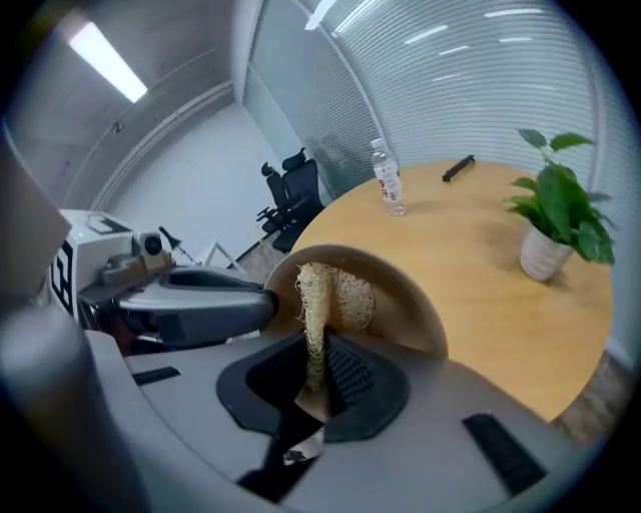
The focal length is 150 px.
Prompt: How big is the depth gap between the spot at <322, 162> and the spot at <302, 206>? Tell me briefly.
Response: 0.38 metres, approximately.

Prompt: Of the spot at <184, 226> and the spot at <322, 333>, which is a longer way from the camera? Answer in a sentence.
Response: The spot at <184, 226> is more distant.

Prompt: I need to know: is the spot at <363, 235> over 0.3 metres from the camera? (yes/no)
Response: yes

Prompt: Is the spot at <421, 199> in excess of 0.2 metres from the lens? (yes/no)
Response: yes

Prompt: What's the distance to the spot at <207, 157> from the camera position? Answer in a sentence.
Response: It's roughly 2.16 metres from the lens.

